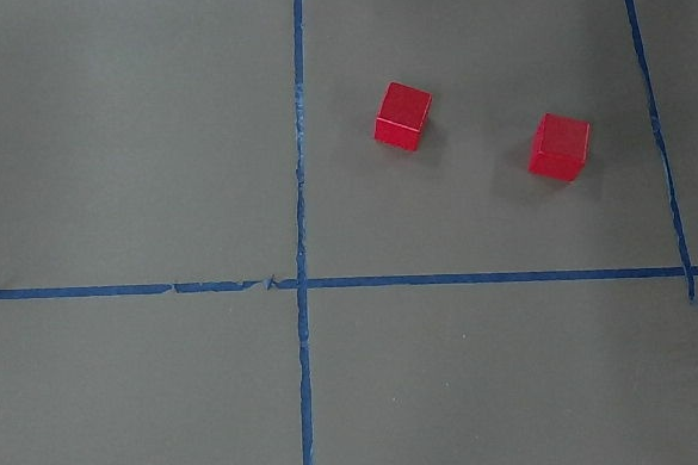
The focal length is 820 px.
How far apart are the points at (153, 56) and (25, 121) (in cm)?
15.5
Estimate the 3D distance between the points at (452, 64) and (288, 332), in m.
0.36
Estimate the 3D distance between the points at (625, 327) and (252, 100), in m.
0.46
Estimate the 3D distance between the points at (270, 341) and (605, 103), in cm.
46.1
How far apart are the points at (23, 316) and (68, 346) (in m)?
0.06
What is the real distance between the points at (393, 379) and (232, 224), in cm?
22.9
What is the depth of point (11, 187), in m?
0.87
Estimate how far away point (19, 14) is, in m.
0.95
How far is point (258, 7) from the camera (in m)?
0.97
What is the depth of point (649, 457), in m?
0.78
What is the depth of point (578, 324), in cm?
83.0
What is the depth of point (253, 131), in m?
0.90
